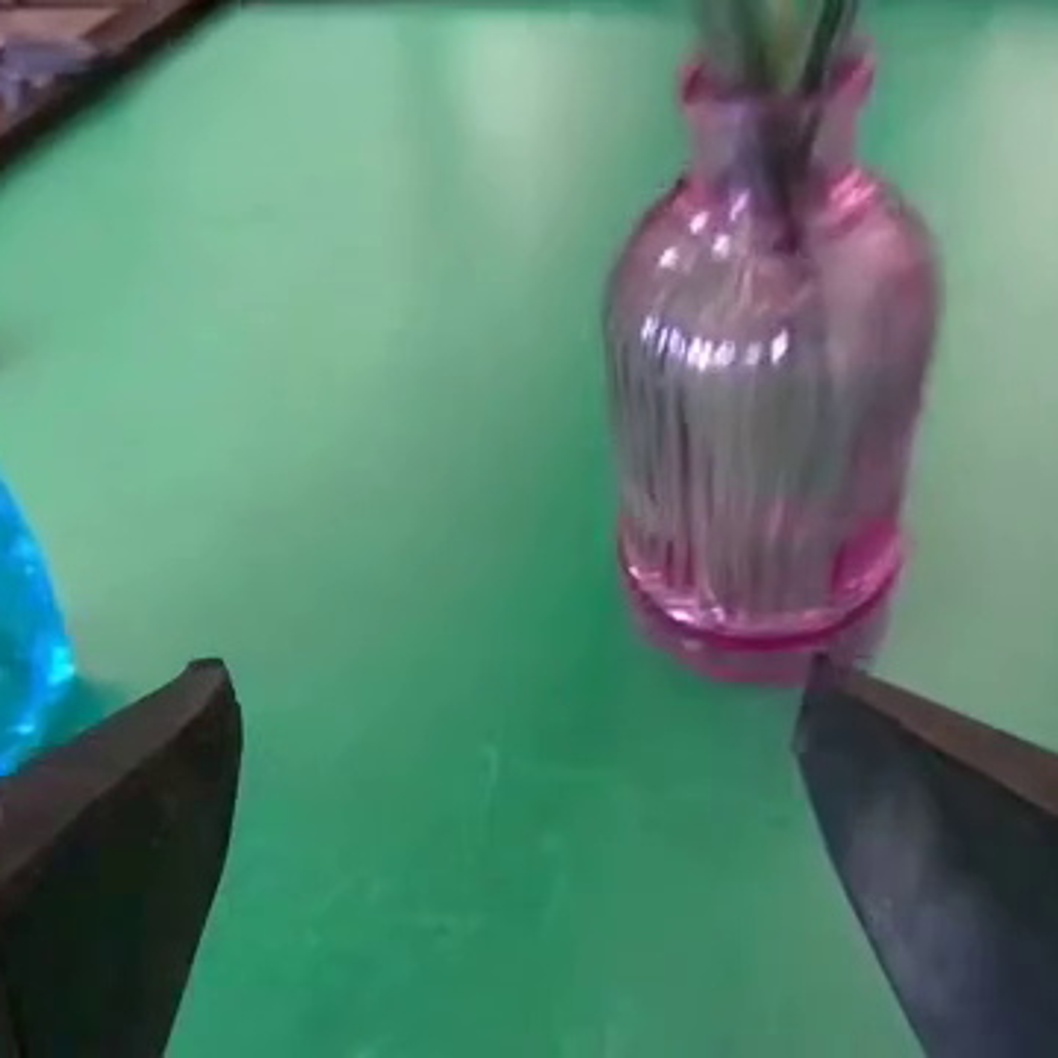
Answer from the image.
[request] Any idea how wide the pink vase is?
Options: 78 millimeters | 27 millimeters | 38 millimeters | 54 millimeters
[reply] 54 millimeters
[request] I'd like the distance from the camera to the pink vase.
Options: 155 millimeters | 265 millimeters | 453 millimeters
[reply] 155 millimeters
